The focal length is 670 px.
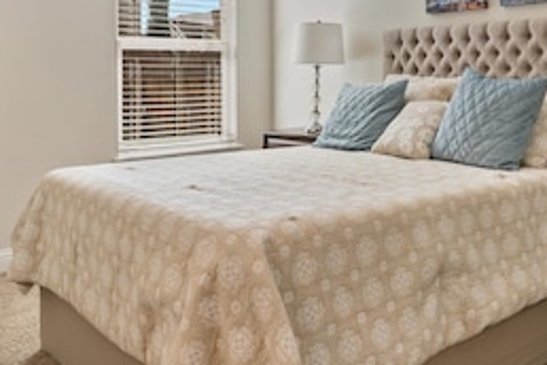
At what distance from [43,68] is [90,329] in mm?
2201

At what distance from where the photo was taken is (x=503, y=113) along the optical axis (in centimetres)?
279

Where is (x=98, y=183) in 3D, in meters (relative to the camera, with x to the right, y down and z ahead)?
(-0.62, -0.01, 2.55)

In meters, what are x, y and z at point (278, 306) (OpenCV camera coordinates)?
(0.02, 0.29, 1.66)

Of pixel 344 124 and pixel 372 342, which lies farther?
pixel 344 124

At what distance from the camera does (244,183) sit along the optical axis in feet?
8.05

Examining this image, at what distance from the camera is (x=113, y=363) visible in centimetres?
240

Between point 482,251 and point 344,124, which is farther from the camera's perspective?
point 344,124

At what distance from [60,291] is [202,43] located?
262 centimetres

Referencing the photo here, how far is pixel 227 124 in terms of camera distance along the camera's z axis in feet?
16.9

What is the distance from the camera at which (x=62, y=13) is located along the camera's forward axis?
14.0 ft

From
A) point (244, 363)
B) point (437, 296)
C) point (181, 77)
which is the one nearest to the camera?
point (244, 363)

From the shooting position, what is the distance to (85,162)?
177 inches

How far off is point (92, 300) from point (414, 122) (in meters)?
1.60

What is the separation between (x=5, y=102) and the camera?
4.14m

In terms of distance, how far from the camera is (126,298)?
7.11 feet

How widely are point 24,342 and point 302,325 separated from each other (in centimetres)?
183

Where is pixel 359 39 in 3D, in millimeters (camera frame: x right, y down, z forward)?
(591, -982, 4460)

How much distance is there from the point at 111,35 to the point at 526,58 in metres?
2.65

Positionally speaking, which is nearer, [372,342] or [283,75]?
[372,342]

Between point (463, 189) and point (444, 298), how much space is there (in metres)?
0.38

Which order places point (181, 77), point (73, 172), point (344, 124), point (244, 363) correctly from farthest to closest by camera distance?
1. point (181, 77)
2. point (344, 124)
3. point (73, 172)
4. point (244, 363)

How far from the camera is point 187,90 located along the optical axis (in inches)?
194
